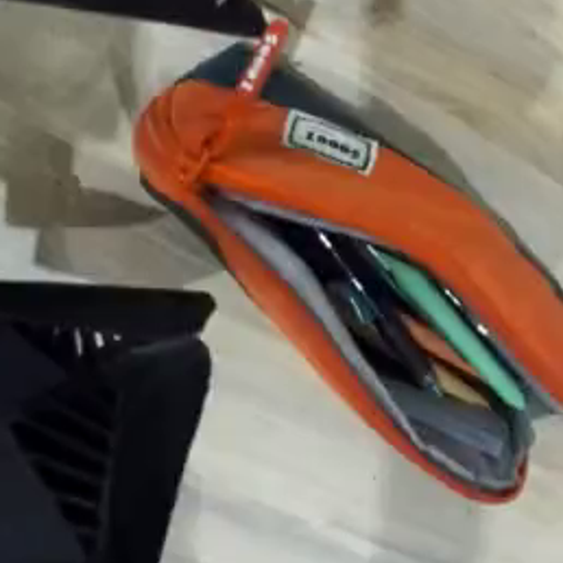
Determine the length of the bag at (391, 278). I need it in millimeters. 218 millimeters
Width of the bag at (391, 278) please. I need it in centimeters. 8.9 centimeters
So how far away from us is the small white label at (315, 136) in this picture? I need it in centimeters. 31.0 centimeters
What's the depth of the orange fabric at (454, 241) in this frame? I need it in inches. 12.1 inches
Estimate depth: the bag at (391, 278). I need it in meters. 0.339 meters
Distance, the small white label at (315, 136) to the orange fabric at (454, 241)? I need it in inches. 2.7 inches
